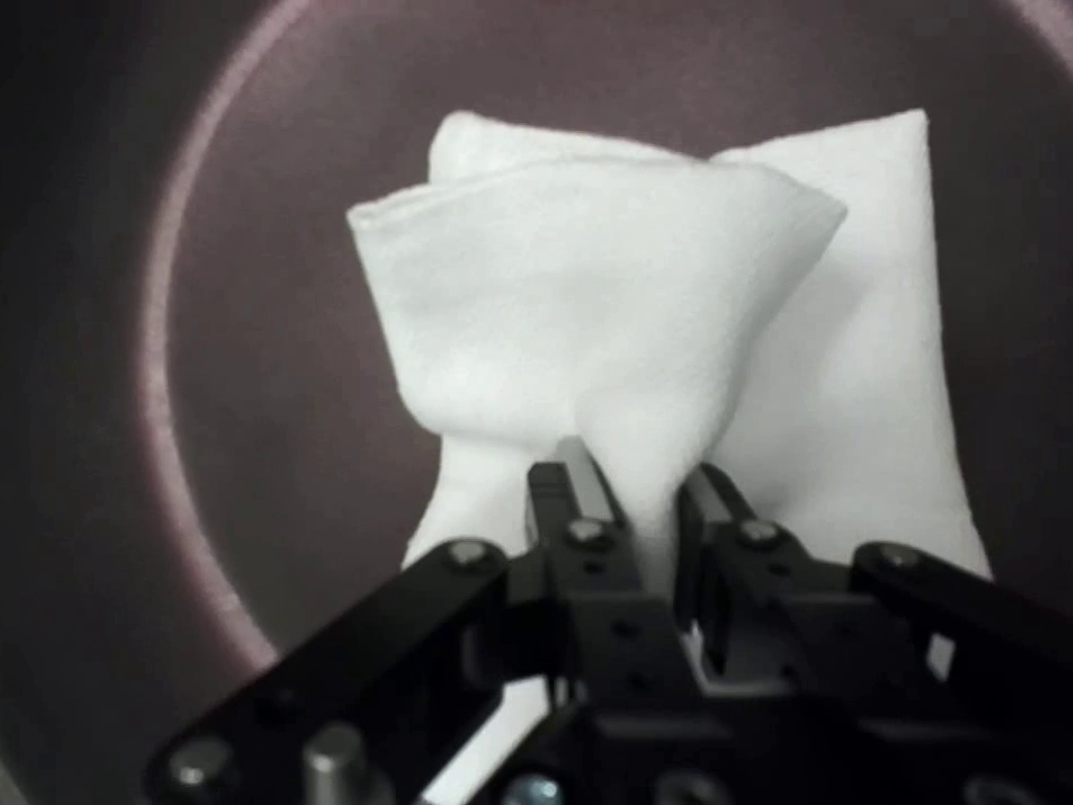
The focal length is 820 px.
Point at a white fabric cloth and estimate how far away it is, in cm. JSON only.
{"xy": [633, 303], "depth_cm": 14.8}
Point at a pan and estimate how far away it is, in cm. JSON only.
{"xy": [151, 456], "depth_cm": 21.3}
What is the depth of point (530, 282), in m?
0.16
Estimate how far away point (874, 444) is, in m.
0.16
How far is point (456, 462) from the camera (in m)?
0.18
